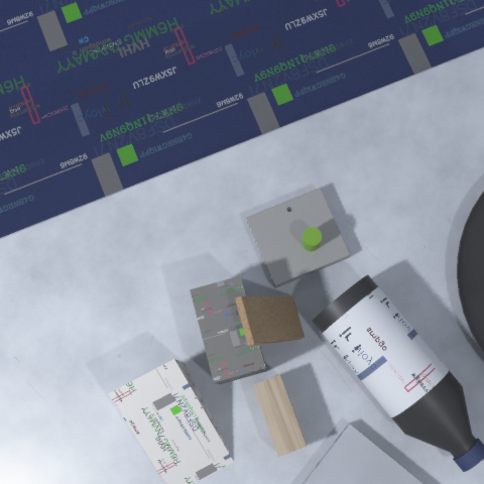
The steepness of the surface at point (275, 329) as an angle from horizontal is 63 deg.
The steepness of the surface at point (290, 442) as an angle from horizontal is 0 deg.
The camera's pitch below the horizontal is 78 deg.
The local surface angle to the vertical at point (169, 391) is 56 deg.
